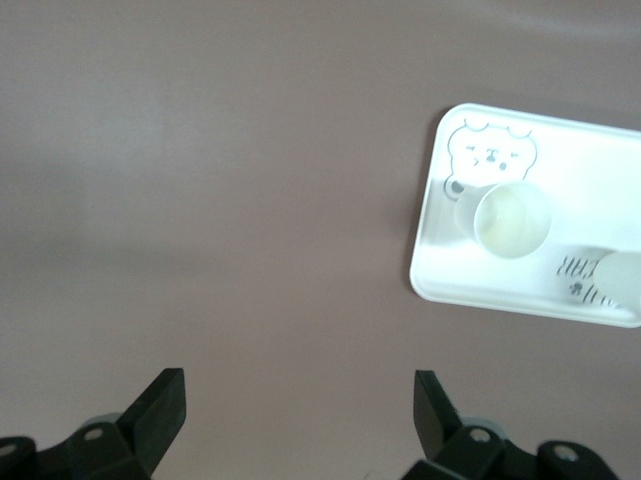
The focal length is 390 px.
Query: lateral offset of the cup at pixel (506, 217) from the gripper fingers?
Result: 8.6 in right.
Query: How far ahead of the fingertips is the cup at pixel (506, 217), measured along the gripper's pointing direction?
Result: About 11.2 in.
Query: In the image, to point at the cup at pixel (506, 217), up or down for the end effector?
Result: Up.
